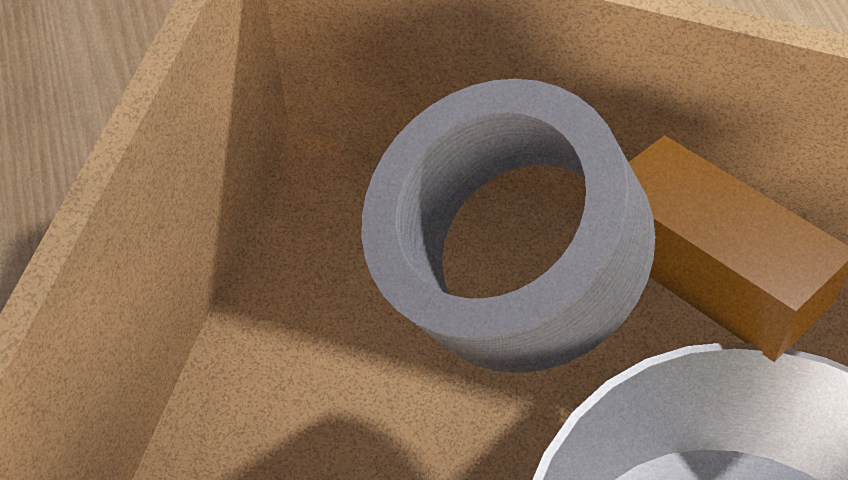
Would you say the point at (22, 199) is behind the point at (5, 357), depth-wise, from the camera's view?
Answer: yes
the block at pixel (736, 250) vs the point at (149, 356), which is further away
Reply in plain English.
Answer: The point at (149, 356) is deeper.
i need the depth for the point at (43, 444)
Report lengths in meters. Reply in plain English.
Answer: The camera is 0.421 m from the point at (43, 444).
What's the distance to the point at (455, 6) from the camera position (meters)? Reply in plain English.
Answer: It's about 0.492 m away.
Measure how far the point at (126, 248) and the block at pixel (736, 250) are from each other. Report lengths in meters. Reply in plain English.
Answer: About 0.245 m apart.
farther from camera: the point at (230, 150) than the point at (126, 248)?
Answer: yes
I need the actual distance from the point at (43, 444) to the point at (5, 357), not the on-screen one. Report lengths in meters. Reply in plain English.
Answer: Roughly 0.057 m.
